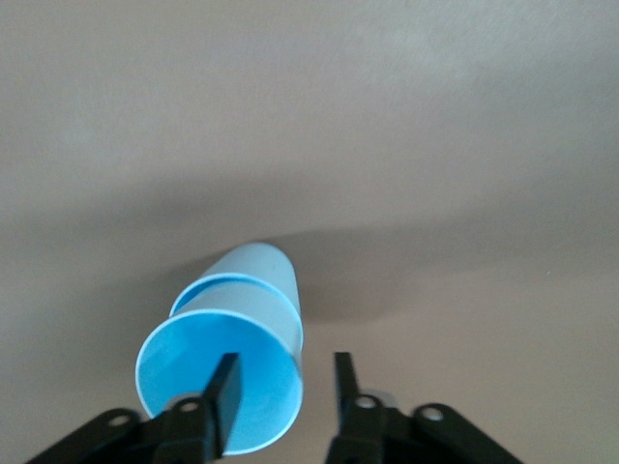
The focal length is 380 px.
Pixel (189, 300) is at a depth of 20.2 cm.
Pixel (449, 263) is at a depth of 27.6 cm.
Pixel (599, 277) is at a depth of 27.5 cm.
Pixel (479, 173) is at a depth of 25.4 cm.
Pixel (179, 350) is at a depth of 19.5 cm.
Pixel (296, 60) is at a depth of 23.6 cm.
